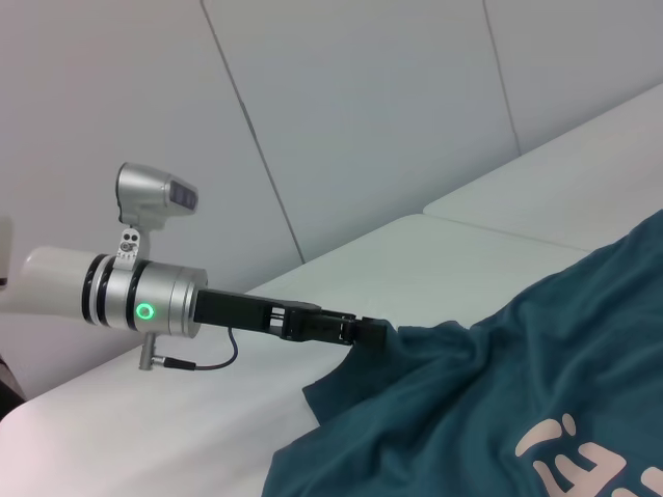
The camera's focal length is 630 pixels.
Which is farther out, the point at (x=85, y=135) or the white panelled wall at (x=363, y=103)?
I think the white panelled wall at (x=363, y=103).
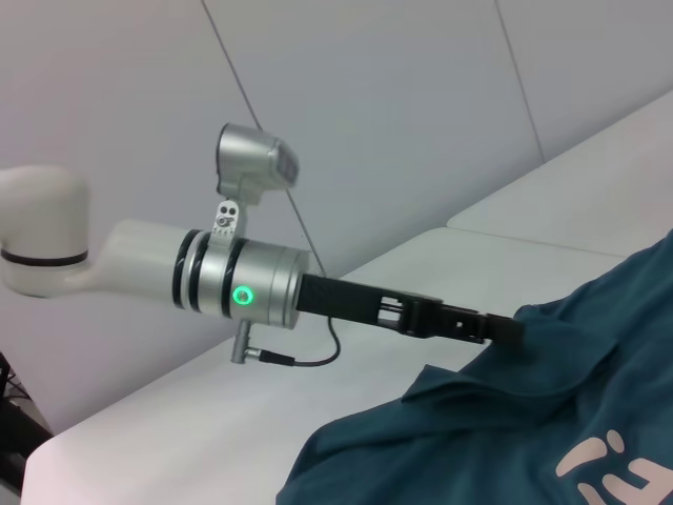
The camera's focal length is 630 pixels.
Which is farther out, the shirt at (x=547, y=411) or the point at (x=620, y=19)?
I think the point at (x=620, y=19).
